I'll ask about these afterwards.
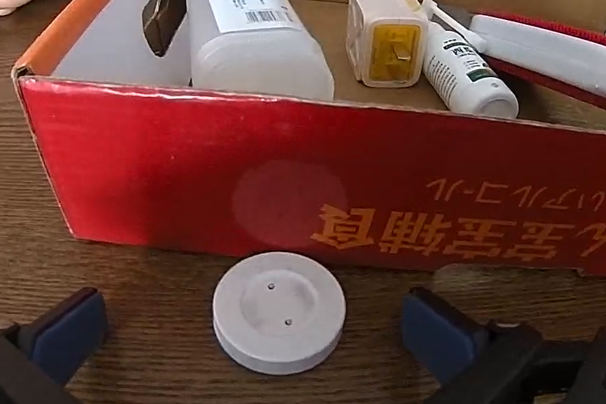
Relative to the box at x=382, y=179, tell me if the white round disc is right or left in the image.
Left.
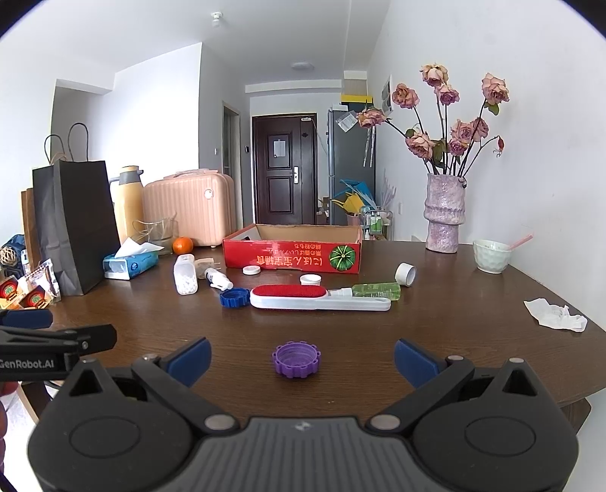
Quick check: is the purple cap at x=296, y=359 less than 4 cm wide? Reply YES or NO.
NO.
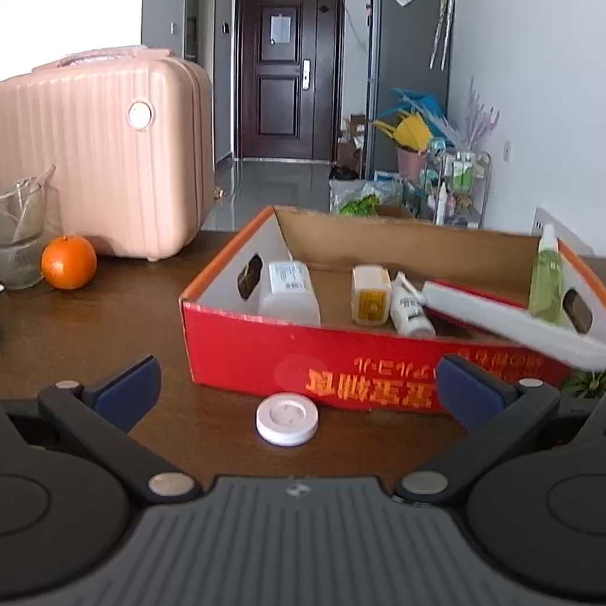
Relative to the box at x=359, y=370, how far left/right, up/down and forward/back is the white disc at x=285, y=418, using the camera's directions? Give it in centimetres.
4.7 cm to the left, 3.3 cm down, 0.0 cm back.
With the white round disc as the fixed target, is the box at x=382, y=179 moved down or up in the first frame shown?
Down.
